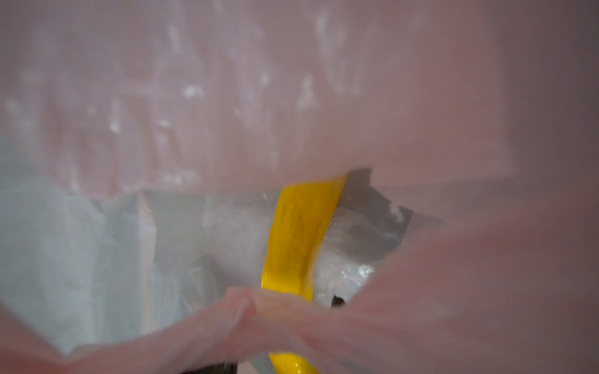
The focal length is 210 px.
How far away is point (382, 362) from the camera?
0.330 feet

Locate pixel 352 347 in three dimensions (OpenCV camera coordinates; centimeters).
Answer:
(2.1, 4.8, 6.8)

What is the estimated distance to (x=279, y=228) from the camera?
12.7 cm

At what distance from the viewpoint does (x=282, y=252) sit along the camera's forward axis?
0.129 m

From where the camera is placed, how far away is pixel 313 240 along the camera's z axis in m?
0.122

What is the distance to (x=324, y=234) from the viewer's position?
12.7cm

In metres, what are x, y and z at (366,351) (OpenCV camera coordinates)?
(0.039, 0.076, 0.104)

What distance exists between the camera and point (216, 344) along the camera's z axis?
72 mm

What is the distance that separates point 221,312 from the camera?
89mm

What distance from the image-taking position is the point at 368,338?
0.310 feet

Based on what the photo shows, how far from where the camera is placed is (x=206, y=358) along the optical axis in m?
0.066

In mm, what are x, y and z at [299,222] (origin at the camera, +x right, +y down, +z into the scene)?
(7, 19, 120)
